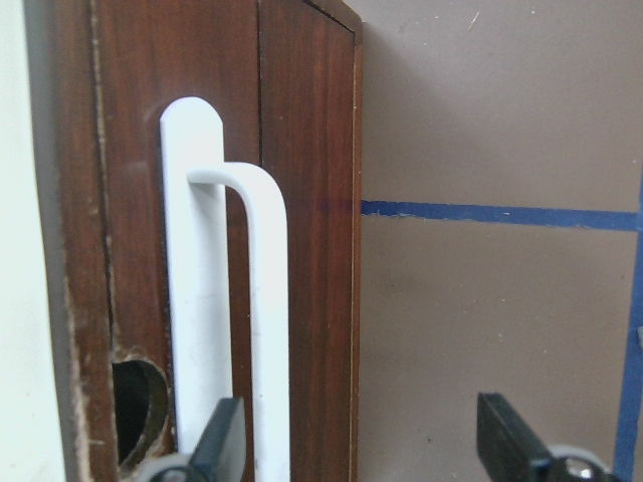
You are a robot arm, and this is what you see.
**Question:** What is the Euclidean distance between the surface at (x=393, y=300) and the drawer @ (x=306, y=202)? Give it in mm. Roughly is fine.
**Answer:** approximately 104 mm

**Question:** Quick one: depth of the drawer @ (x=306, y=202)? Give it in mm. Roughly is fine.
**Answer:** approximately 240 mm

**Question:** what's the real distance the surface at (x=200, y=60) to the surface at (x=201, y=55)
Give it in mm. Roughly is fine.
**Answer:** approximately 2 mm

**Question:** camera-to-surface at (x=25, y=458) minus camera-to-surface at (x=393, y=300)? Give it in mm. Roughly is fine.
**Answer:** approximately -183 mm

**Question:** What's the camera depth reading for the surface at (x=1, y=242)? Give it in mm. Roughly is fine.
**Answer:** approximately 115 mm

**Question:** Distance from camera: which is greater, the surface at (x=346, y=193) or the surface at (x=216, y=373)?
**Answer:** the surface at (x=346, y=193)

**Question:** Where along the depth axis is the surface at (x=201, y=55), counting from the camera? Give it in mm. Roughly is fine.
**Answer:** approximately 162 mm

